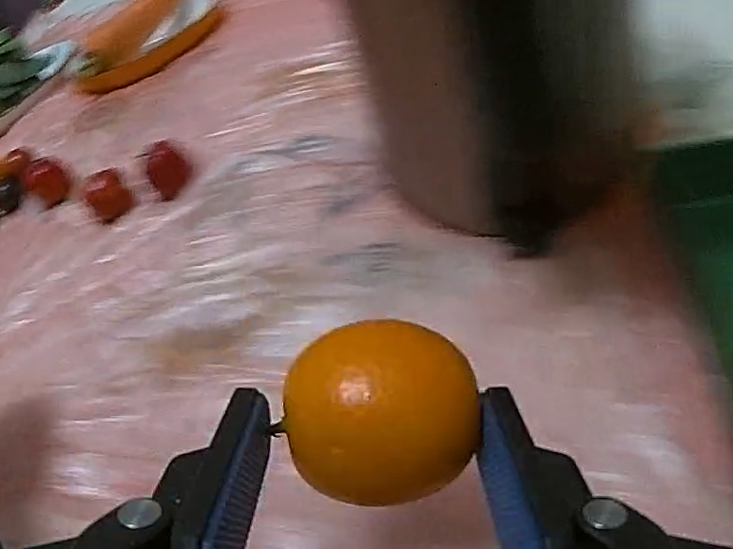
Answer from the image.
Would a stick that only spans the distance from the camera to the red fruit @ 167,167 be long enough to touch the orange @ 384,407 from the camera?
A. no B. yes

B.

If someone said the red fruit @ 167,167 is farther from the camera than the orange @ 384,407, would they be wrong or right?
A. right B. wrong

A.

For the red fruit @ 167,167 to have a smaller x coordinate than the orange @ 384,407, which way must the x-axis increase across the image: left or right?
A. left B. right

B.

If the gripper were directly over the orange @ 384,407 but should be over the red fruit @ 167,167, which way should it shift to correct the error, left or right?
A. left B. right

A.

